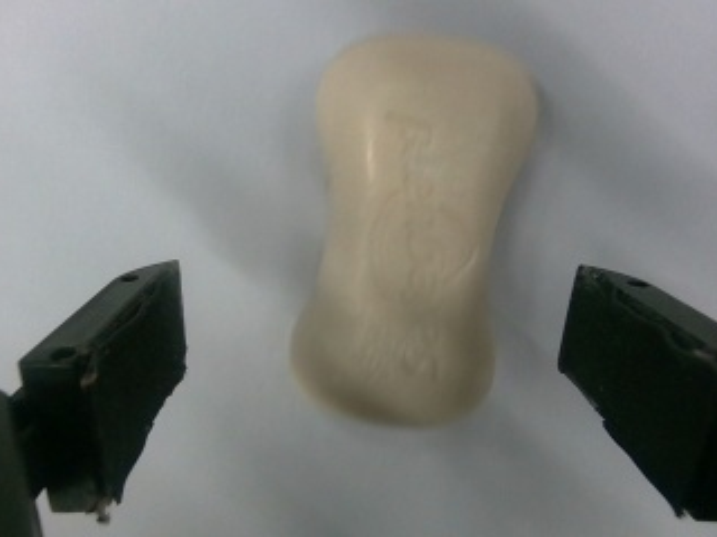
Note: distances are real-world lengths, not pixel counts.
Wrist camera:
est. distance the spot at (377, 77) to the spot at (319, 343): 2.5 inches
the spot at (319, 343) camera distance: 4.7 inches
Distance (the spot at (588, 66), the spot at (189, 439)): 6.2 inches
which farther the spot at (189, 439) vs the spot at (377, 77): the spot at (189, 439)
